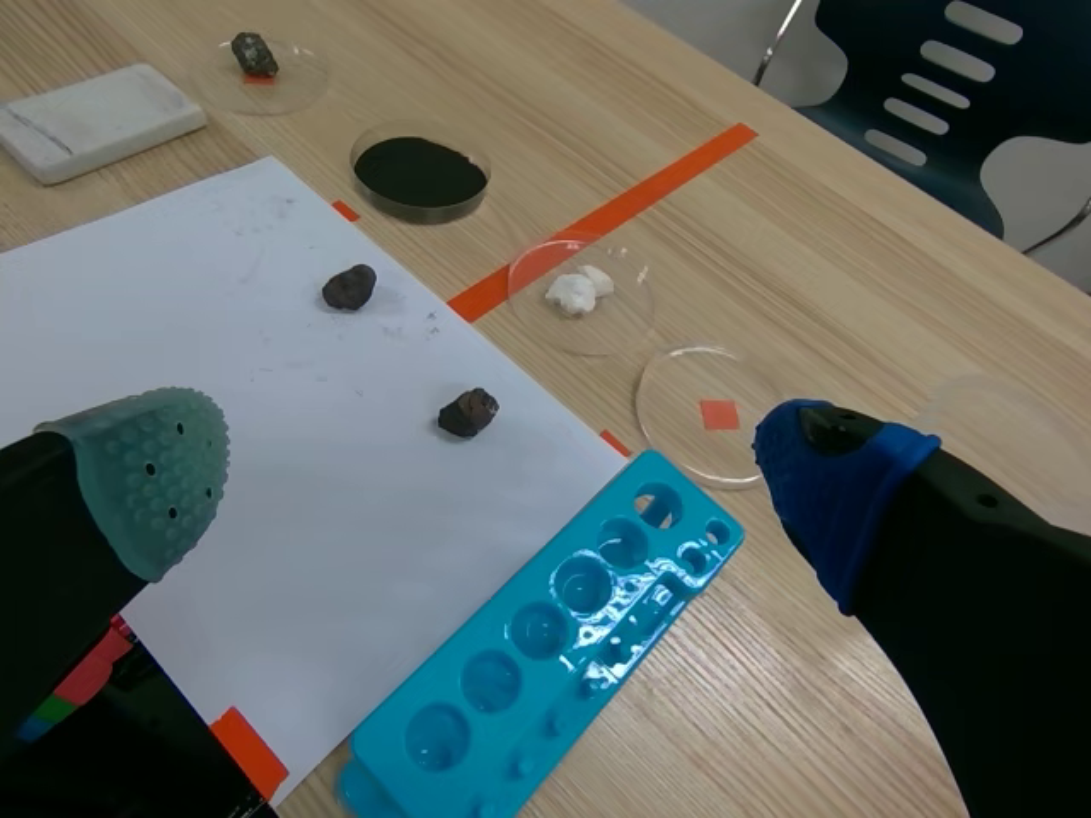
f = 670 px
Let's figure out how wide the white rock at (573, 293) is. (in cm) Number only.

2.8

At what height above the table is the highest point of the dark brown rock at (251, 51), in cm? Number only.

1.9

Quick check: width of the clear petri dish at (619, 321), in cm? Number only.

9.1

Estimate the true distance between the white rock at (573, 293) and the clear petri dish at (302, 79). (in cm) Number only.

26.3

